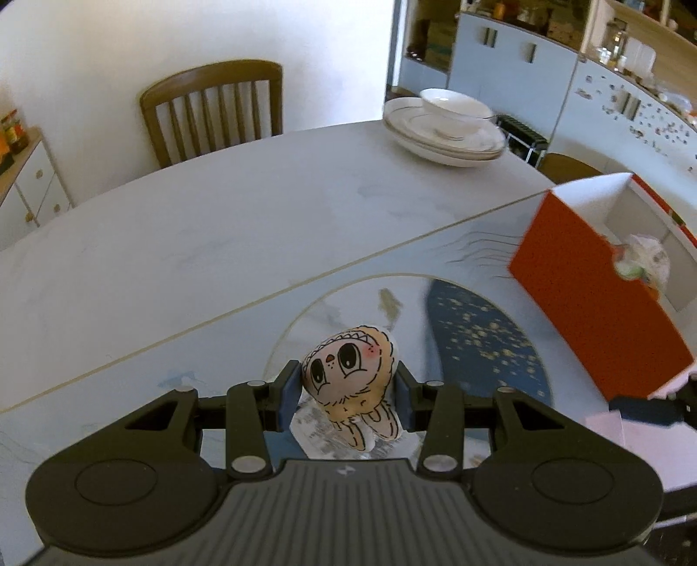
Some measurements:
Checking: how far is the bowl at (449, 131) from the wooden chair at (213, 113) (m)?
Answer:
0.748 metres
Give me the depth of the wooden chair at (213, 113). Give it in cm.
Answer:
81.1 centimetres
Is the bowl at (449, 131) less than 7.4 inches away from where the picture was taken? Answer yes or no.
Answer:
No
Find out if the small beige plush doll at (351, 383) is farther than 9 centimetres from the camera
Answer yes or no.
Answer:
Yes
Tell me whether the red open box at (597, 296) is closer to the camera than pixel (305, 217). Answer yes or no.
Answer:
Yes
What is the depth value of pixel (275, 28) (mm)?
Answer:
730 millimetres
